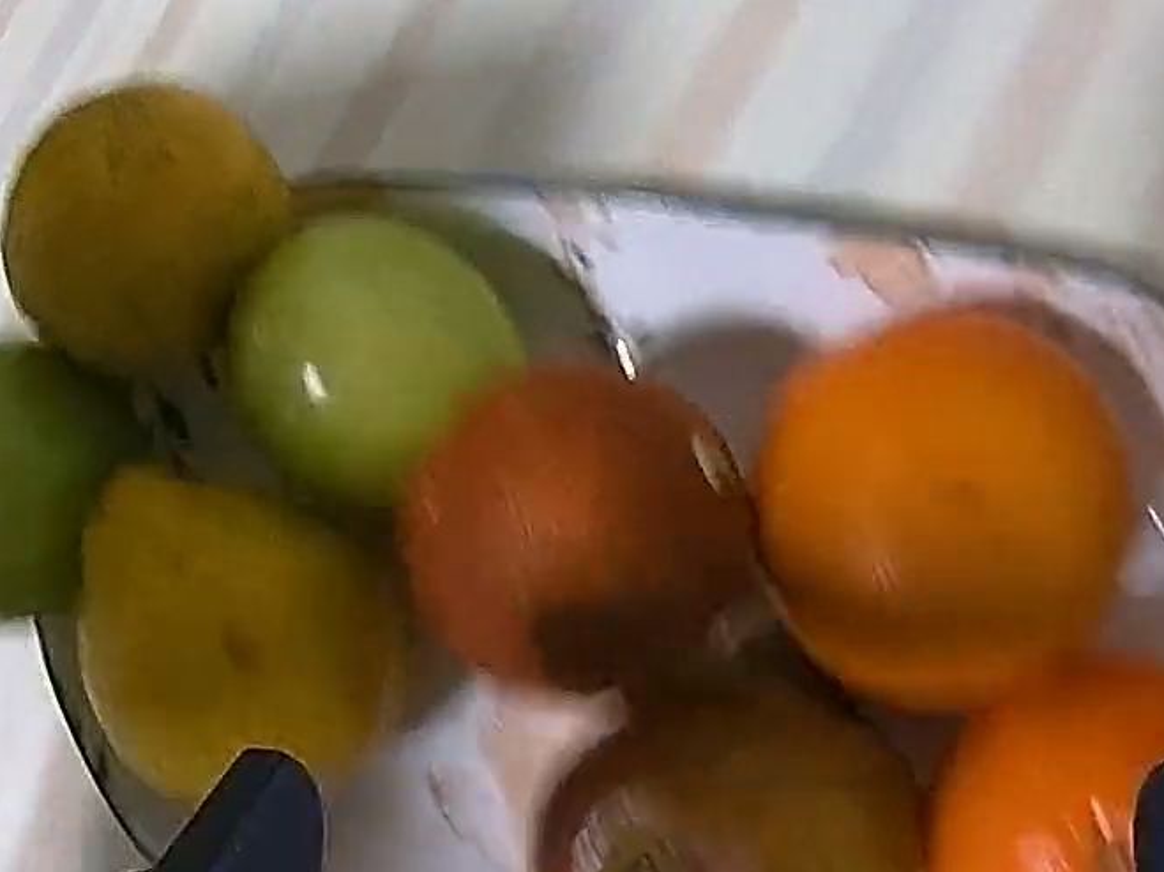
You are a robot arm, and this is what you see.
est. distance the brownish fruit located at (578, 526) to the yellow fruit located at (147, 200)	3.9 inches
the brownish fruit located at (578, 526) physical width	2.1 inches
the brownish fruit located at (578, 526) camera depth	5.8 inches
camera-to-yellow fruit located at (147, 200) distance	6.6 inches
